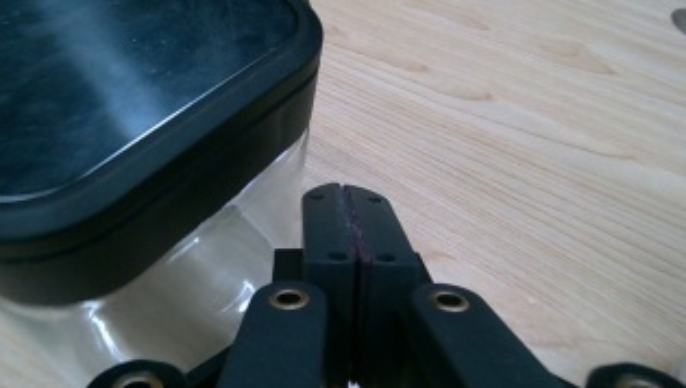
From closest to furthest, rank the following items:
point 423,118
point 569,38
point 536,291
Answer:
point 536,291 < point 423,118 < point 569,38

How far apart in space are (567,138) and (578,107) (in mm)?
25

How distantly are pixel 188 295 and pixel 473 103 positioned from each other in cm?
15.2

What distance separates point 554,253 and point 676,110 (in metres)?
0.12

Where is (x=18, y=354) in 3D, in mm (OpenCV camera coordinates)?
(-90, 44, 122)

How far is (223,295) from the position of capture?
0.469 ft

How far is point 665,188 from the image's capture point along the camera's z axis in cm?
20.5

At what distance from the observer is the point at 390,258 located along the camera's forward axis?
0.08 m

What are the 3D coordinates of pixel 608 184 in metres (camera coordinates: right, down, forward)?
(0.108, -0.004, 0.202)

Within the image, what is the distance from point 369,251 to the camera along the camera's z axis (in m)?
0.08

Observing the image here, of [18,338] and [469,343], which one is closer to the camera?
[469,343]

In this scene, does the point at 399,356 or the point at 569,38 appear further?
the point at 569,38

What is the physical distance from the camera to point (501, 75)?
240 millimetres

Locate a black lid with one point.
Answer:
(46, 79)

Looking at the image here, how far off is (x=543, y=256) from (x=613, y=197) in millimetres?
49

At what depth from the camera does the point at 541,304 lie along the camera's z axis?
16.0 centimetres

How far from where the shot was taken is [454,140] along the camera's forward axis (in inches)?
8.08

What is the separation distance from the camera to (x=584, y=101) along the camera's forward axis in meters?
0.24
